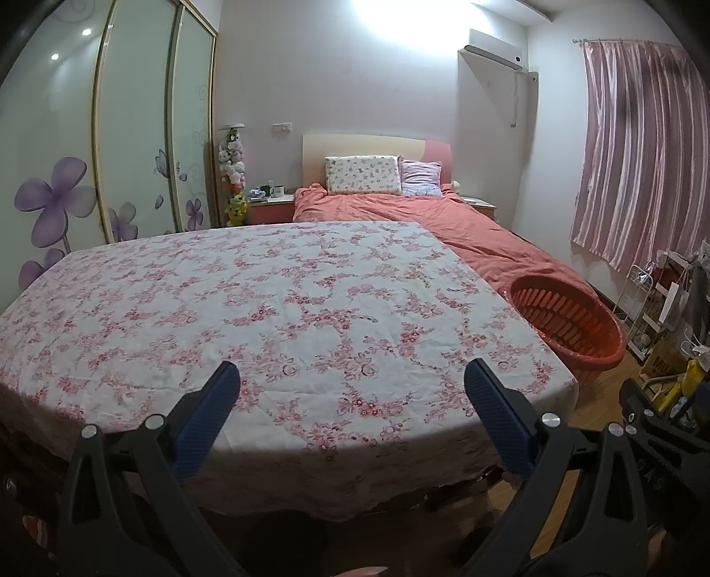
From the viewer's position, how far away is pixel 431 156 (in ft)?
7.907

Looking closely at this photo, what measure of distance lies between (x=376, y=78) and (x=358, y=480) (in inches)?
111.77

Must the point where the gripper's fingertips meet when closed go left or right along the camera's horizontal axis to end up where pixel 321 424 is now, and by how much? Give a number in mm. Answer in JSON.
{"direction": "left", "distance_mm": 27}

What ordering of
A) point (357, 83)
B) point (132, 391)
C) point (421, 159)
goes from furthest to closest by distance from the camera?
1. point (421, 159)
2. point (357, 83)
3. point (132, 391)

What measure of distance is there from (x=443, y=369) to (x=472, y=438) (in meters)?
0.080

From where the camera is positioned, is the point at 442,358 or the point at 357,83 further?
the point at 357,83

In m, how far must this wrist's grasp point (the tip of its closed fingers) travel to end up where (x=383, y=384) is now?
0.132

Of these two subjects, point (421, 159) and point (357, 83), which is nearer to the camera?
point (357, 83)

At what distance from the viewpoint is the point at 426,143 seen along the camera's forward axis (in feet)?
7.732

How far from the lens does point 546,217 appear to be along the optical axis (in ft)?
8.065

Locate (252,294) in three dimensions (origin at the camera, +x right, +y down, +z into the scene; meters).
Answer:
(-0.147, 0.006, 0.376)

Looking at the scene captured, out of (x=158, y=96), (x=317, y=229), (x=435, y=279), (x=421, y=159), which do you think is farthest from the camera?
(x=421, y=159)

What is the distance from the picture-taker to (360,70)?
77.08 inches

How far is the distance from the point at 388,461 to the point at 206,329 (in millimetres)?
254

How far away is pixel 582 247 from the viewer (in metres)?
2.011

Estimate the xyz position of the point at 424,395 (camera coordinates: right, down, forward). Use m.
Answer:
(0.065, 0.097, 0.235)

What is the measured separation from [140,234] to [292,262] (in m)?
1.290

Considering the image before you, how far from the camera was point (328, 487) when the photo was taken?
0.653 ft

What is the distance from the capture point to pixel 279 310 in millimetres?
345

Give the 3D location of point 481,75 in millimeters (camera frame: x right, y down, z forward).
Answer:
(1388, -2361, 2063)

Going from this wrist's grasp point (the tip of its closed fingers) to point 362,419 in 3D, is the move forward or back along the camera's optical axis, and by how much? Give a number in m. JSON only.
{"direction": "forward", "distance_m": 0.081}

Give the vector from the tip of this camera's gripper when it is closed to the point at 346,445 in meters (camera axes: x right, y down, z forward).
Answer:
(-0.006, 0.086, 0.059)

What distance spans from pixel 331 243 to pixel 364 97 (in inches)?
90.69

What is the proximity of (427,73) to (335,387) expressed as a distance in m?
2.973

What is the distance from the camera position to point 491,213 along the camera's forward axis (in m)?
2.524

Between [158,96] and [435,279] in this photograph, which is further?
[158,96]

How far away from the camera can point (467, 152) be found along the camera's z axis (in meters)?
2.511
